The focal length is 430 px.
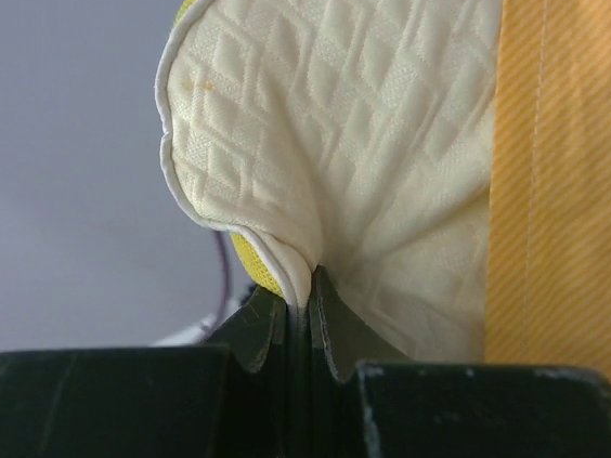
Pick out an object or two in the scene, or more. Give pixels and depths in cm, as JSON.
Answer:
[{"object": "quilted pillow", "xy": [348, 120], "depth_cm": 13.3}]

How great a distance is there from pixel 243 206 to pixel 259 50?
0.159 feet

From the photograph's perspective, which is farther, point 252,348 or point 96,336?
point 96,336

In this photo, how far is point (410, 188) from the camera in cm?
13.8

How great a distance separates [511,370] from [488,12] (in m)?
0.127

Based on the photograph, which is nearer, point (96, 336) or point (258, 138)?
point (258, 138)

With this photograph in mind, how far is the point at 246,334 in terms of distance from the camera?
0.282ft

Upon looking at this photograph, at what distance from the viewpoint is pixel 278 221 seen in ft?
0.390

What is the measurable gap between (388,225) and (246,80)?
64 millimetres

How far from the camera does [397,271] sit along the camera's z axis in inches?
5.65

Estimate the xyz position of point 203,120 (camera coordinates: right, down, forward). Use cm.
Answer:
(-3.0, -3.2, 12.4)

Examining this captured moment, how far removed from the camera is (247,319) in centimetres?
9.4

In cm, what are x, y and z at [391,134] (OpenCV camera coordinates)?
(2.7, -2.9, 13.2)

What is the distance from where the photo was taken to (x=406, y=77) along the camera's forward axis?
13.0cm

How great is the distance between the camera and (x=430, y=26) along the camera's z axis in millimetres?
128

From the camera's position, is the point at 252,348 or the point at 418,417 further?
the point at 252,348

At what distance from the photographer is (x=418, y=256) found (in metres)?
0.143

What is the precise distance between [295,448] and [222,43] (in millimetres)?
111
